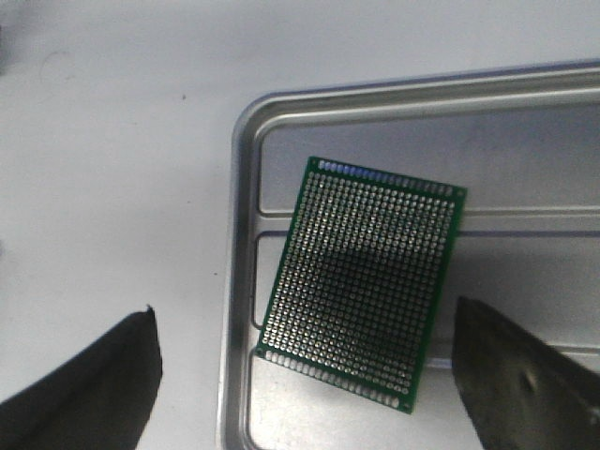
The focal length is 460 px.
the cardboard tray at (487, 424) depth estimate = not visible
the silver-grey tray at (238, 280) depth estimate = 18.3 cm
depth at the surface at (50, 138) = 22.9 cm
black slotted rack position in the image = not in frame
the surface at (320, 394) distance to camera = 16.9 cm
